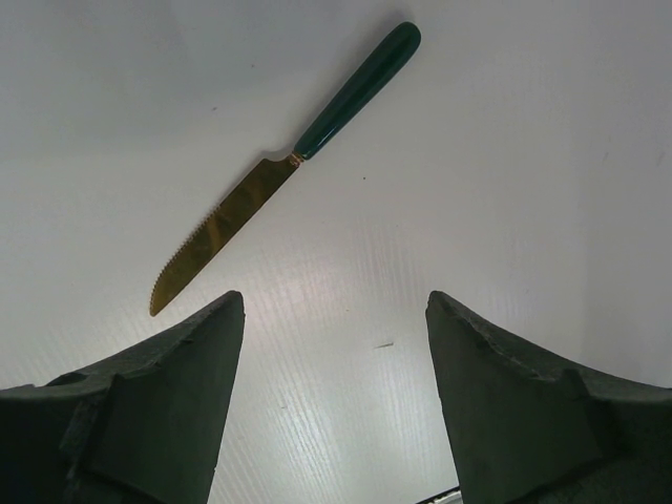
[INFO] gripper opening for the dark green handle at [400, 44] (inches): 0.5
